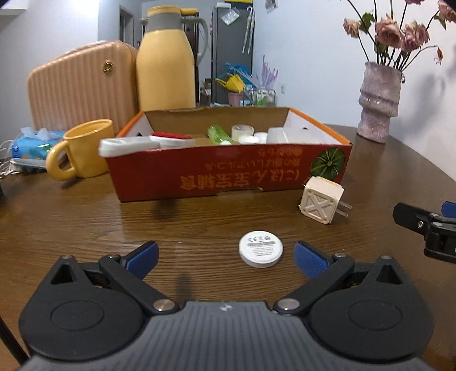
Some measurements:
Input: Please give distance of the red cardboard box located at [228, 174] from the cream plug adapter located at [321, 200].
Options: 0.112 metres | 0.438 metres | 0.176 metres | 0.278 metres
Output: 0.112 metres
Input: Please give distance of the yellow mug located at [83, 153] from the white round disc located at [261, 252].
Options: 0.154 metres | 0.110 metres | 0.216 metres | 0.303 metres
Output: 0.303 metres
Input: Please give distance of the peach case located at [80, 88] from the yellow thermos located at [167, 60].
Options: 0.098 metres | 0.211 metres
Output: 0.211 metres
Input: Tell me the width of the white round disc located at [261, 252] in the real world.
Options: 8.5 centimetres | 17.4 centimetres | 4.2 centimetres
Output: 4.2 centimetres
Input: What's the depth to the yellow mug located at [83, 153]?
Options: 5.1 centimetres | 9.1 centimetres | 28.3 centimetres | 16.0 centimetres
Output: 28.3 centimetres
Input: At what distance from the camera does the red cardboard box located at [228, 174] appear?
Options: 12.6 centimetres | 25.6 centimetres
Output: 25.6 centimetres
